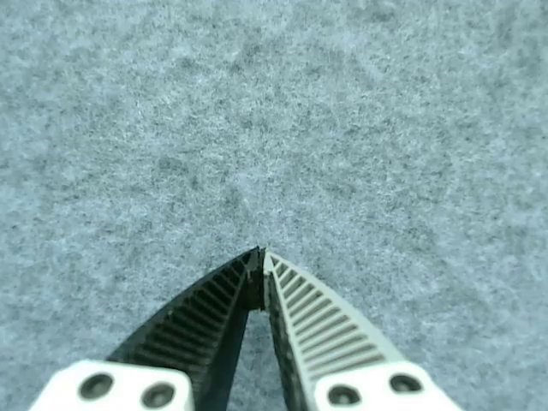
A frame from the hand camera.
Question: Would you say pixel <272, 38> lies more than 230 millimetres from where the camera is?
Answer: nope

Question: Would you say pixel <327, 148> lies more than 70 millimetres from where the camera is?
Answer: yep

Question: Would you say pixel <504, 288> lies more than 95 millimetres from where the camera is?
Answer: yep

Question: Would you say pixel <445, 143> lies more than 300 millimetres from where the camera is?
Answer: nope

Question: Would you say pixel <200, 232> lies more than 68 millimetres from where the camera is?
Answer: yep

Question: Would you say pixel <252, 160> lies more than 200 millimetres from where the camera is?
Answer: nope

